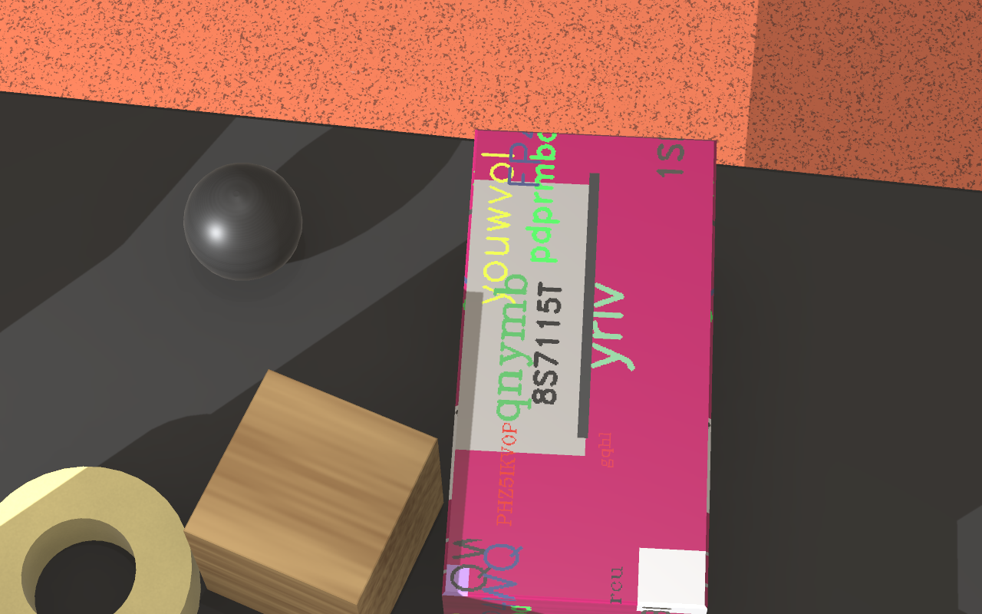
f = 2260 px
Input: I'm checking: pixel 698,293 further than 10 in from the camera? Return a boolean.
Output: True
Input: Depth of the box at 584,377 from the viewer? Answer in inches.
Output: 23.3 in
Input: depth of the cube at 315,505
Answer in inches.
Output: 23.7 in
